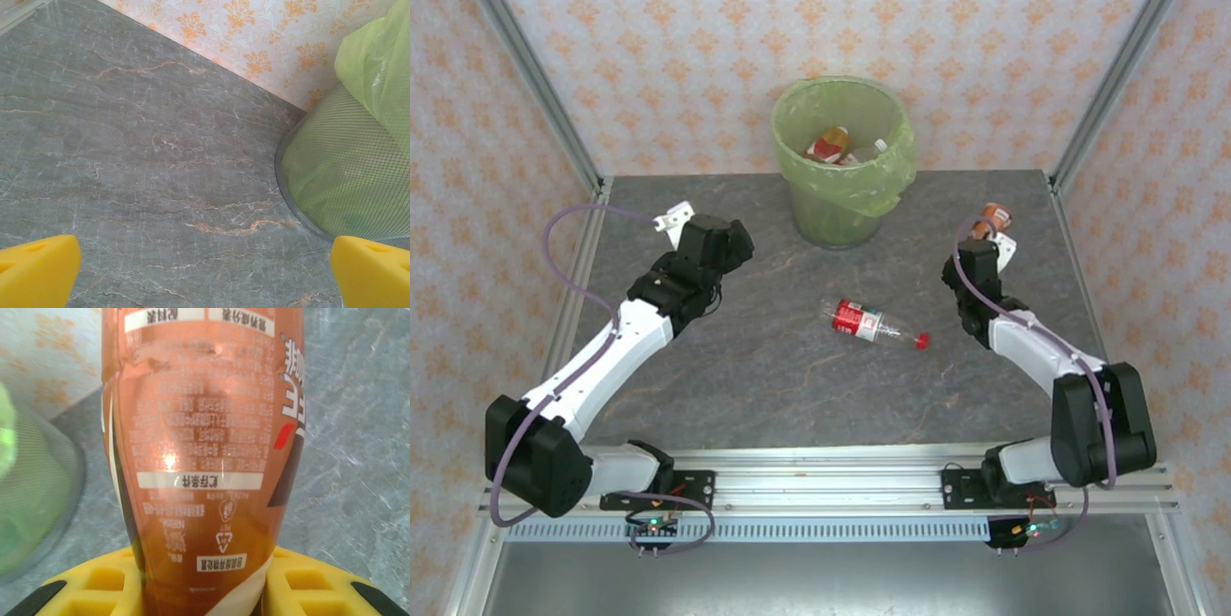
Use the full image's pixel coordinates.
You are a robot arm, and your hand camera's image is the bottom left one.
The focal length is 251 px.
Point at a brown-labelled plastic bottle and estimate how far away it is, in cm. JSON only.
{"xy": [198, 449], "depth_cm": 5.3}
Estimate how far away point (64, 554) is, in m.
0.282
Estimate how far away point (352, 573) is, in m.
0.183
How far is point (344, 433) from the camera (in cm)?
23.6
